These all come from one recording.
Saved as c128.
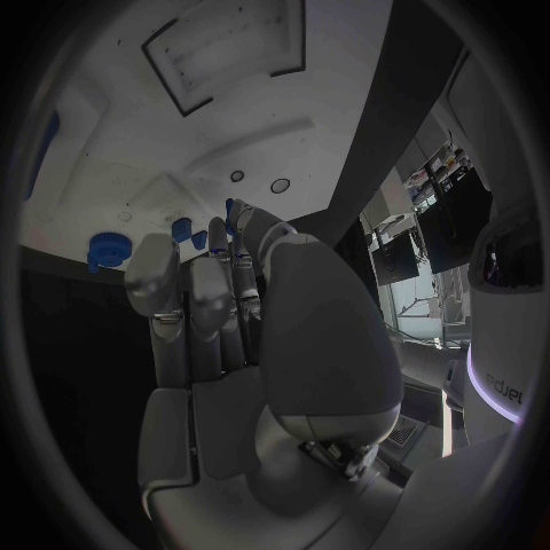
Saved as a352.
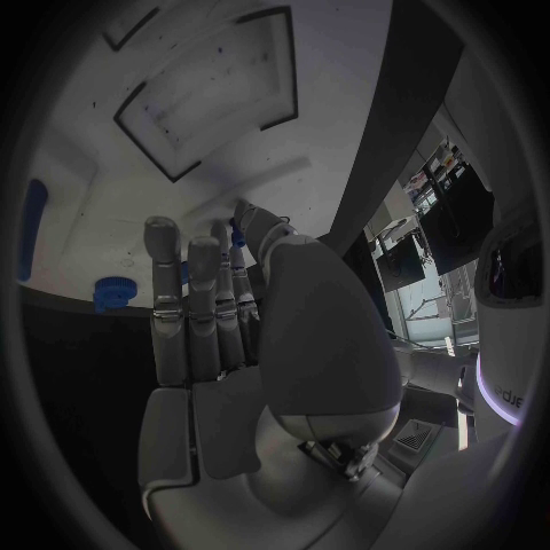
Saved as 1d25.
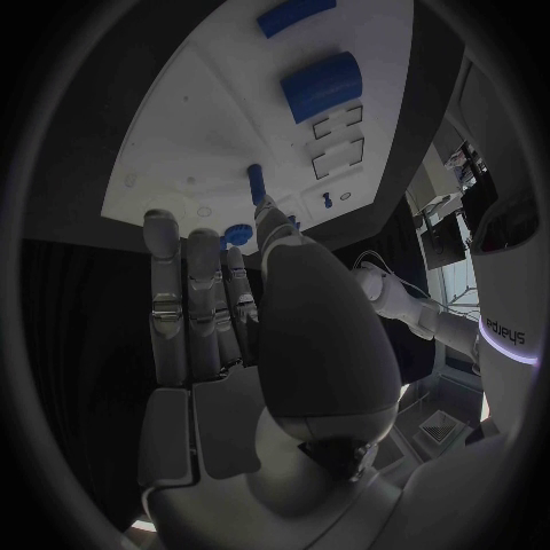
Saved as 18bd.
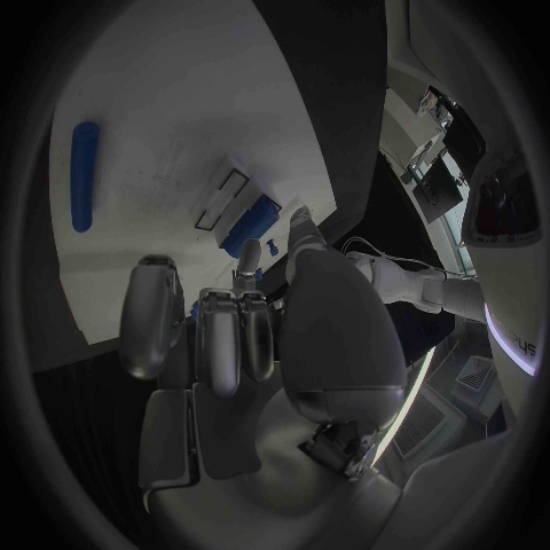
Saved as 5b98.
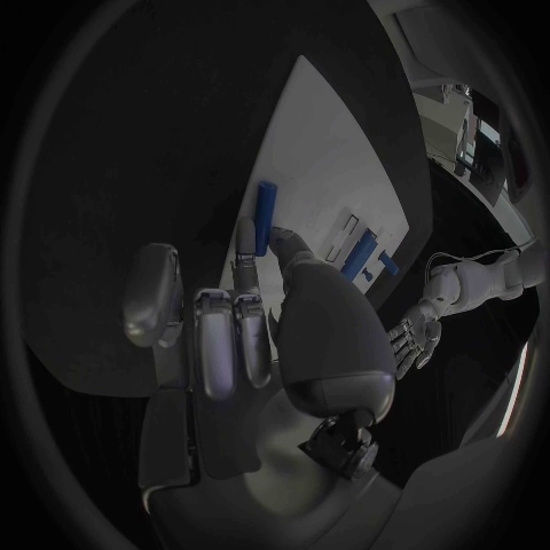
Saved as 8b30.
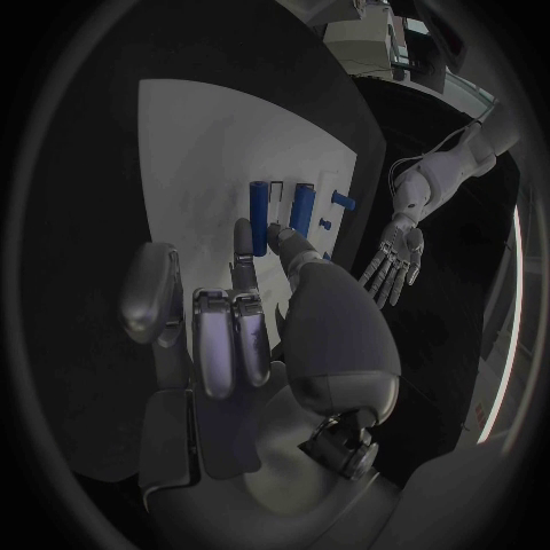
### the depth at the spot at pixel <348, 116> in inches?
That's 8.3 inches.

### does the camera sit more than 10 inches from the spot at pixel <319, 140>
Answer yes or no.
No

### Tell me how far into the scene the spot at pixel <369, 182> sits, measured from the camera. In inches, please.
Close to 16.8 inches.

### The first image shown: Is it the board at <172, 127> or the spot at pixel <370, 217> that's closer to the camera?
the board at <172, 127>

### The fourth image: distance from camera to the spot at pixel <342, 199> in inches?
Roughly 12.1 inches.

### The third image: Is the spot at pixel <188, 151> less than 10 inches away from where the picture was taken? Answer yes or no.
Yes

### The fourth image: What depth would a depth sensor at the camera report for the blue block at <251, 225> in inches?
Its depth is about 5.8 inches.

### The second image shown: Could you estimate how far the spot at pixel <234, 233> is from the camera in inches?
About 5.0 inches from the camera.

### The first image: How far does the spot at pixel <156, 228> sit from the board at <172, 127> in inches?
Just about 4.5 inches.

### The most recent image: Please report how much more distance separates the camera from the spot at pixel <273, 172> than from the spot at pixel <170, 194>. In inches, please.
Approximately 2.3 inches.

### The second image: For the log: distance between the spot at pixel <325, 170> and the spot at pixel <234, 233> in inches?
Close to 3.6 inches.

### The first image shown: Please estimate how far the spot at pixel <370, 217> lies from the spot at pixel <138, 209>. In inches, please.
Somewhere around 70.3 inches.

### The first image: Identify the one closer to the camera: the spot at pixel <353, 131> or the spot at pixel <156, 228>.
The spot at pixel <353, 131> sits closer.

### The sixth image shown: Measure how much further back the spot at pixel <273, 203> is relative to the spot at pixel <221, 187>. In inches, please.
It's 1.8 inches deeper.

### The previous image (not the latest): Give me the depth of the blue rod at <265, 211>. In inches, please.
Somewhere near 4.5 inches.

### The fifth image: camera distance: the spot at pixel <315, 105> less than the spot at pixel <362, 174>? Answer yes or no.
Yes

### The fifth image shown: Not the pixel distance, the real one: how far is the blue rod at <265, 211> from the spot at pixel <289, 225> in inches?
Straight line: 1.3 inches.

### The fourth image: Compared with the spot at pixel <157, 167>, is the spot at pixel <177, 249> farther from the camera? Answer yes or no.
Yes

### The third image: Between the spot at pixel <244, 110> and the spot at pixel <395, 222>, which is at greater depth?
The spot at pixel <395, 222> is further.

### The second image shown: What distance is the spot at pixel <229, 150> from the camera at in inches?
Somewhere near 3.2 inches.

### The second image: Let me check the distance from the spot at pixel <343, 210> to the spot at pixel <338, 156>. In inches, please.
It's about 4.1 inches.

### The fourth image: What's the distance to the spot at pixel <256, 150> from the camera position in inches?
Somewhere near 4.3 inches.

